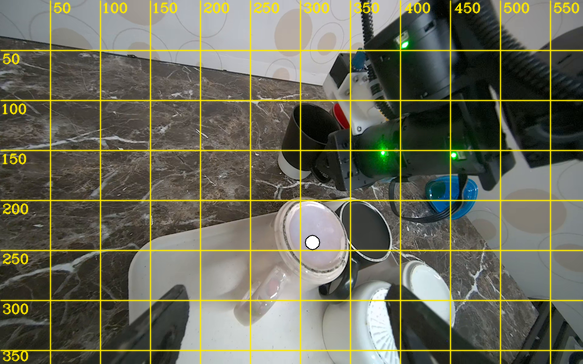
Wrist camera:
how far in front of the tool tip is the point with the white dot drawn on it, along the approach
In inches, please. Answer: Around 3.6 inches.
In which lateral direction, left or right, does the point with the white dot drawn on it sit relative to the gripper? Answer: Right.
